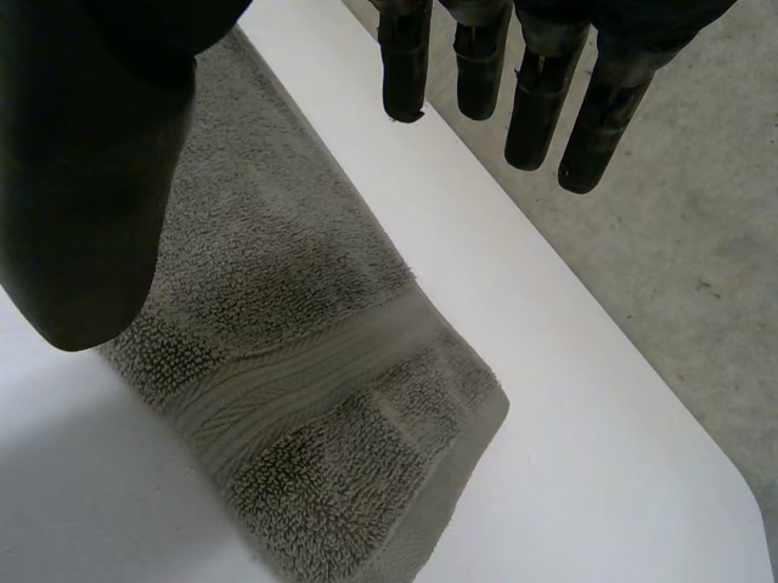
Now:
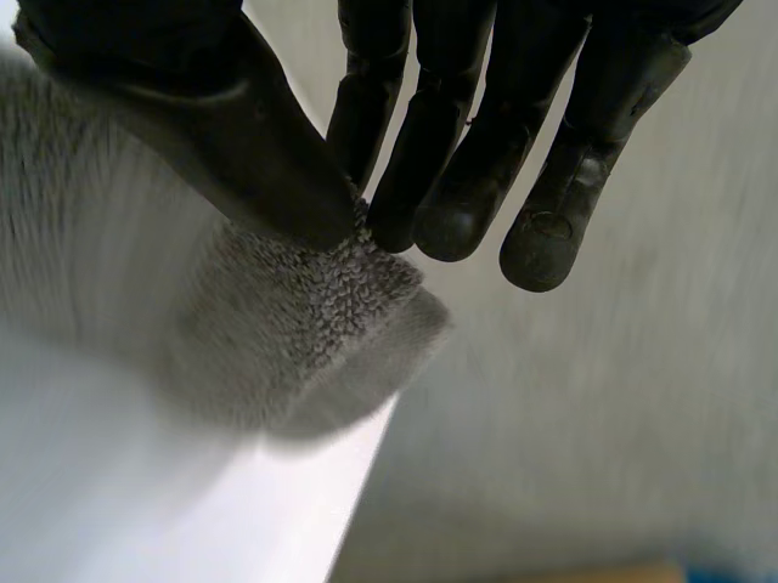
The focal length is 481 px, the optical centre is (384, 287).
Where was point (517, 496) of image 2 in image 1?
out of view
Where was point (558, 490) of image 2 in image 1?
out of view
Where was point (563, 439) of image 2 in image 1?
out of view
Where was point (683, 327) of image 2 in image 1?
out of view
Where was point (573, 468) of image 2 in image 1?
out of view
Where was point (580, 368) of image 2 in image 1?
out of view
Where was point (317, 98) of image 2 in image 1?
[596, 280]
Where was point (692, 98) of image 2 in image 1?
out of view
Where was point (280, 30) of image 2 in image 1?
[553, 226]
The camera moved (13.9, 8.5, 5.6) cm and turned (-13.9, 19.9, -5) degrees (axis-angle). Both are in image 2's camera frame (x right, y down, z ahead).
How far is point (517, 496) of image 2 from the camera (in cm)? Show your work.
In image 1: out of view, so can't triangulate
Estimated depth: about 79.6 cm
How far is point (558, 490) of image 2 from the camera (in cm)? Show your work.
In image 1: out of view, so can't triangulate
Estimated depth: about 76.8 cm
